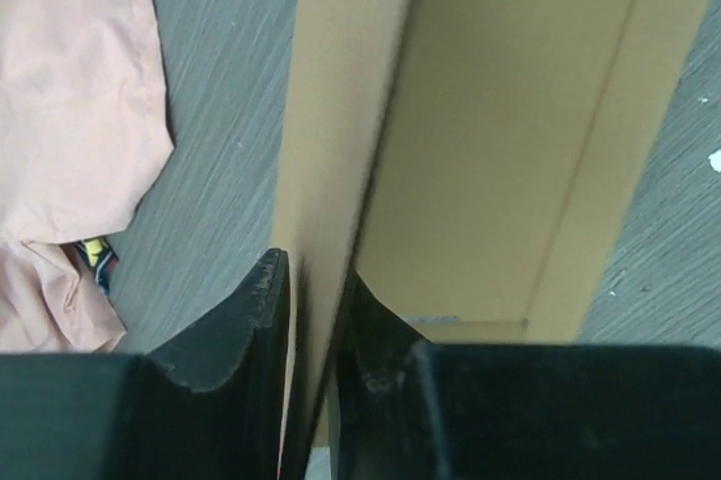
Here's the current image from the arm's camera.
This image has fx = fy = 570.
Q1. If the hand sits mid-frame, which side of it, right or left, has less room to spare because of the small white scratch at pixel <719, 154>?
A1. right

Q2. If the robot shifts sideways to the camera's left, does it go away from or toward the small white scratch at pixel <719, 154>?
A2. away from

